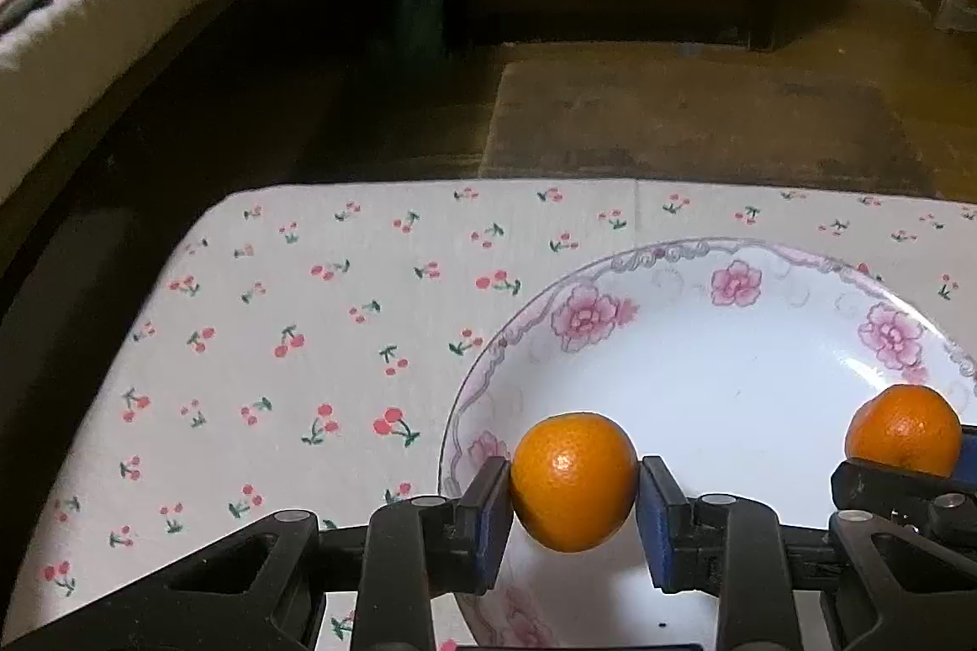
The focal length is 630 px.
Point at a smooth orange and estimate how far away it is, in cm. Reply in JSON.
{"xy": [574, 466], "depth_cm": 13.5}
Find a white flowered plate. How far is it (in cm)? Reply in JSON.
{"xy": [733, 356], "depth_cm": 22.6}
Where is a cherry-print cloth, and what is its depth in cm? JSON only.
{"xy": [298, 352], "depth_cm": 24.1}
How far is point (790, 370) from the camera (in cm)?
22.2
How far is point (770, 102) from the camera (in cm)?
38.0
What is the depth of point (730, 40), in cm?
94.0
